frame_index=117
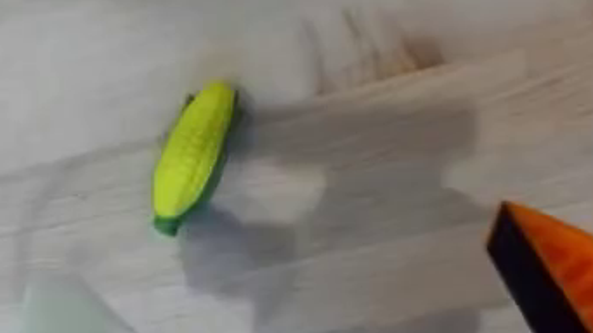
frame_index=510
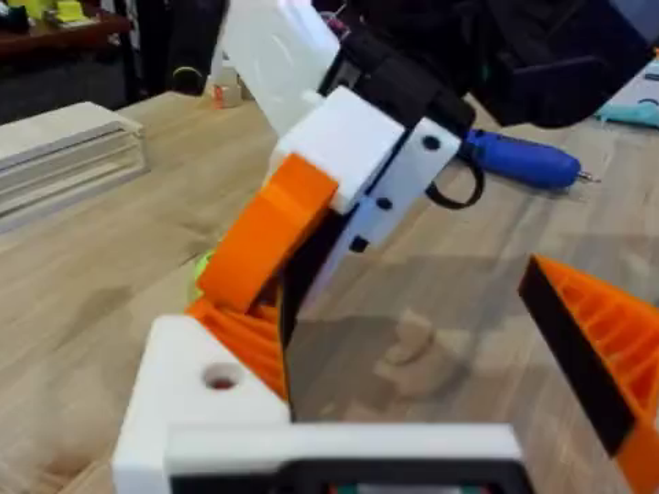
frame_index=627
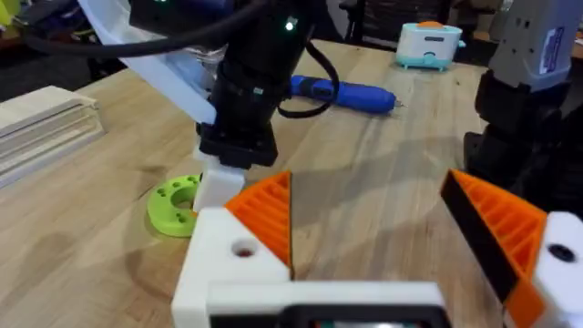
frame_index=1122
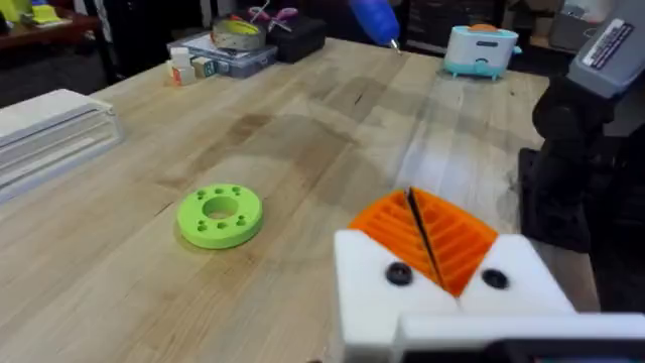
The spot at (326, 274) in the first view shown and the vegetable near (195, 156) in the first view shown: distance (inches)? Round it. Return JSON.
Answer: {"result_in": 4}
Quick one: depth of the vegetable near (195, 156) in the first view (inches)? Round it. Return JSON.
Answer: {"result_in": 14}
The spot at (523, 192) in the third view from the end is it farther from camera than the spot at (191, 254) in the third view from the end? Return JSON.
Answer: {"result": true}
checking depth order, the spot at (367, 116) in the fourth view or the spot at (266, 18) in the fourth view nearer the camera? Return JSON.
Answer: {"result": "spot at (367, 116) in the fourth view"}
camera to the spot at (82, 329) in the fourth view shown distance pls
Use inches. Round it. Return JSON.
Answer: {"result_in": 12}
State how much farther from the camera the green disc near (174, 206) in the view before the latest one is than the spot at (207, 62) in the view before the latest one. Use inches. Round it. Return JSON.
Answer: {"result_in": 3}
